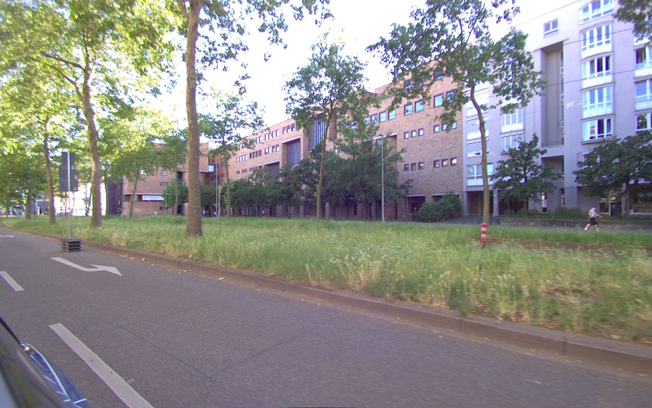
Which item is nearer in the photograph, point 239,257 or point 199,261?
point 239,257

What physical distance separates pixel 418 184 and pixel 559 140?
16.2 meters

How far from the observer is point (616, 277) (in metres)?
5.65

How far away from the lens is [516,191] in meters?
29.7

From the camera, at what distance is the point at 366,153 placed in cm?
3610

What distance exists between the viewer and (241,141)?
33046mm

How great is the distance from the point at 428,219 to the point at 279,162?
44268 millimetres

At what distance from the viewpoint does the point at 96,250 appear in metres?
12.9

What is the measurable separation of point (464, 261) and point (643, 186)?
104 ft

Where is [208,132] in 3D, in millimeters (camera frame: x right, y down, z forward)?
(-3955, -2407, 11933)

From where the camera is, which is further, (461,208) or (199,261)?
(461,208)

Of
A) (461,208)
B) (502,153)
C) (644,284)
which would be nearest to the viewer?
(644,284)

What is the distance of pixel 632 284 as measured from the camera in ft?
16.5

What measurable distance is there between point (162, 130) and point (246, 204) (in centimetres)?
1709

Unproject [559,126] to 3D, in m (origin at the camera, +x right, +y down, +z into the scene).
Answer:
(24.30, -7.57, 34.49)

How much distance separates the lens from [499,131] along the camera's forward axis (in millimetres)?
37267

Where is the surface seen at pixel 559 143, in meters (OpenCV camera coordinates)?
(24.30, -5.89, 34.45)

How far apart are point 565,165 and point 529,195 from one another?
7.27m

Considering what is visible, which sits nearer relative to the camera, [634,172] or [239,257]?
[239,257]

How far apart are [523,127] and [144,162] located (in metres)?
45.9

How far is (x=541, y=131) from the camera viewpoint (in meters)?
34.1

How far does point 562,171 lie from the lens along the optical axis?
34366mm

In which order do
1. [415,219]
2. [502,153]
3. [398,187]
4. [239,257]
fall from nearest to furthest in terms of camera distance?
[239,257]
[502,153]
[415,219]
[398,187]
